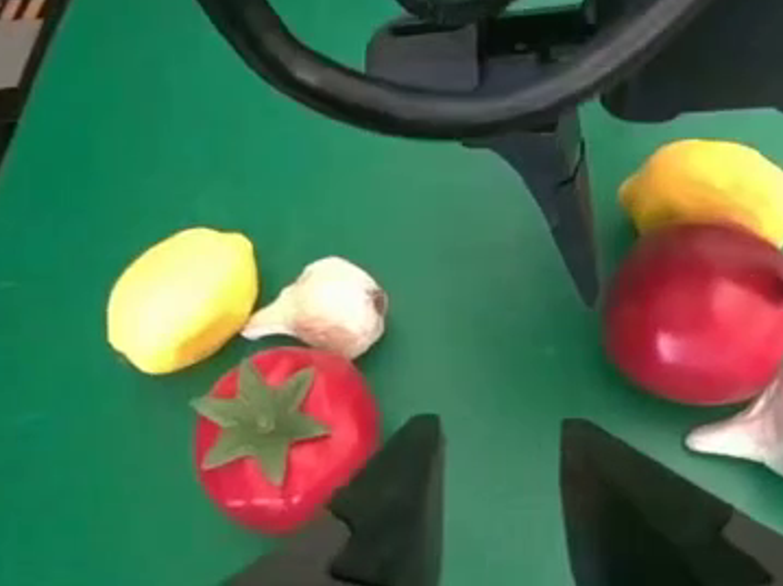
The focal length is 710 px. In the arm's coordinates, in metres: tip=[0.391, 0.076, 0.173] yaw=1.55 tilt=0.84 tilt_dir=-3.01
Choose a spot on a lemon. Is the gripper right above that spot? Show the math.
Lemon: pixel (709, 188)
Where the gripper would land: (547, 584)
Offset right in the image ≈ 0.073 m
Offset up in the image ≈ 0.140 m
Image right, in the arm's axes = (cos(yaw), sin(yaw)) = (cos(1.55), sin(1.55)) = (0.021, 1.000)
Image up, in the arm's axes = (-sin(yaw), cos(yaw)) = (-1.000, 0.021)
Move = offset right × image right + offset up × image up = 0.073 × (0.021, 1.000) + 0.140 × (-1.000, 0.021) = (-0.138, 0.076) m
Target = tip + move = (0.391, 0.076) + (-0.138, 0.076) = (0.253, 0.152) m
Distance to move = √((-0.138)² + 0.076²) = 0.158 m
Lined up (within 0.02 m)? 0.158 ≥ 0.02, so no
